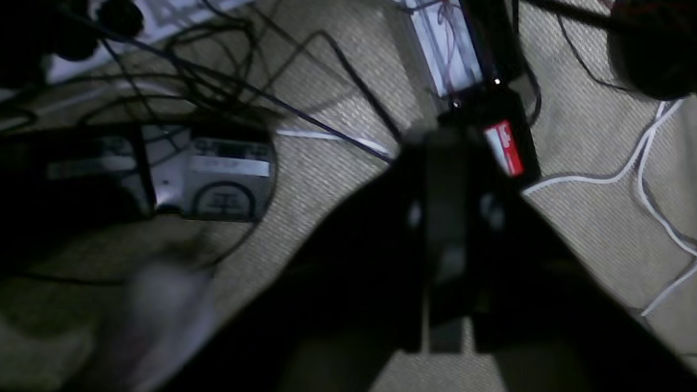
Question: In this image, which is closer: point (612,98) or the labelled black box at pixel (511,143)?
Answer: The labelled black box at pixel (511,143).

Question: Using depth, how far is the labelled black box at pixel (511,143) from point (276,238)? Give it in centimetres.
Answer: 32.9 cm.

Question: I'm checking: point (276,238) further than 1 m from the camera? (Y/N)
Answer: N.

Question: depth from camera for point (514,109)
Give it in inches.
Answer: 23.8 in.

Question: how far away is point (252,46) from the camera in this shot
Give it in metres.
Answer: 0.614 m.

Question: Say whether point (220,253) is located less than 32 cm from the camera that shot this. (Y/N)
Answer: N.

